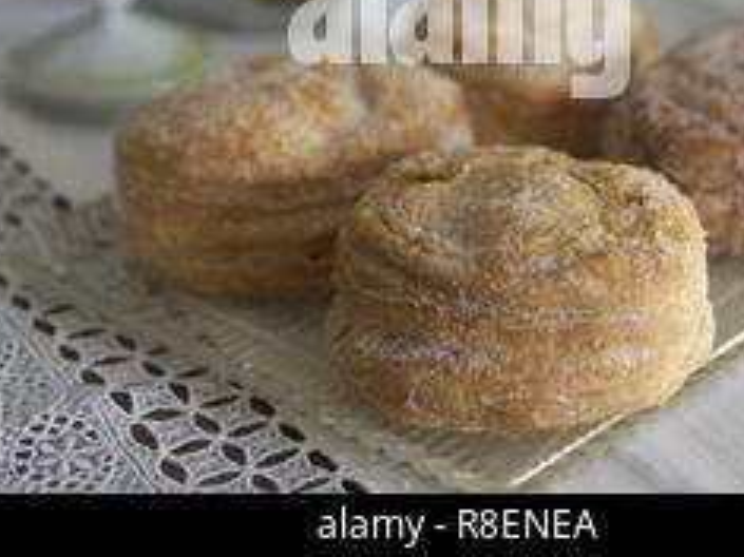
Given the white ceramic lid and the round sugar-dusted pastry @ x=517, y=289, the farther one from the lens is the white ceramic lid.
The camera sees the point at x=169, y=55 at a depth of seventy-one centimetres.
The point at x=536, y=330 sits fifty-six centimetres from the camera.
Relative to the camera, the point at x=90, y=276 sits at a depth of sixty-three centimetres.
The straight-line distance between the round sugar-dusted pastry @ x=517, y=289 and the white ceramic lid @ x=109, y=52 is twenty centimetres.
